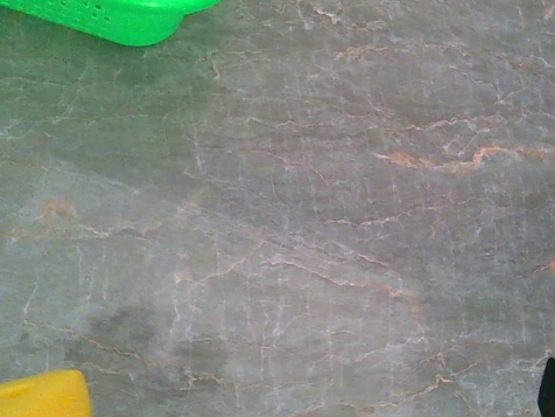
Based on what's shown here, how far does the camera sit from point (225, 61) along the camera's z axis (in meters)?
0.324

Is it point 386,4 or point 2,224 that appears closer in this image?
point 2,224

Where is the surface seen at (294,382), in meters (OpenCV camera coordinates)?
(0.011, 0.108, 0.285)

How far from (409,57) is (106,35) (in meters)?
0.233

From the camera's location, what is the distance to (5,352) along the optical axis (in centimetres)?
24.6

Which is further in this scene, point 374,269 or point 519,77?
point 519,77

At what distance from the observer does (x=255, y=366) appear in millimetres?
281

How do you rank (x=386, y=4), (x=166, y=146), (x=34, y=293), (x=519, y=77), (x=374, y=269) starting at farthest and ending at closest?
(x=519, y=77)
(x=386, y=4)
(x=374, y=269)
(x=166, y=146)
(x=34, y=293)

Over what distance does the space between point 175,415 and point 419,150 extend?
0.831ft

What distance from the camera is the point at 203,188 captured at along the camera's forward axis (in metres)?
0.298

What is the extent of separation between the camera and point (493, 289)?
13.61 inches

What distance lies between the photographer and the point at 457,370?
0.320 metres

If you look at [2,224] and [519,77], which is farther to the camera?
[519,77]

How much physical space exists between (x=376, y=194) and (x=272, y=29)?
0.144m

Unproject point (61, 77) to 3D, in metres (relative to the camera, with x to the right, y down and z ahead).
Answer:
(-0.132, -0.080, 0.288)

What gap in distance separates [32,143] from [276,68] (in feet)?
0.549

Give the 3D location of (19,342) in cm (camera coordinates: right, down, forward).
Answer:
(-13.6, 7.1, 24.9)

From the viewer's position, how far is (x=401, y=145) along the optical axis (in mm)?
352

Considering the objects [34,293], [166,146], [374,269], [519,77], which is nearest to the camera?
[34,293]

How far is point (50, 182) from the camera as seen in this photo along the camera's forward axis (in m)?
0.272

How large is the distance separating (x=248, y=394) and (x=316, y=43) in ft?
0.832

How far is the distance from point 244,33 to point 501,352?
0.999 feet

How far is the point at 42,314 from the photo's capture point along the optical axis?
0.255 metres
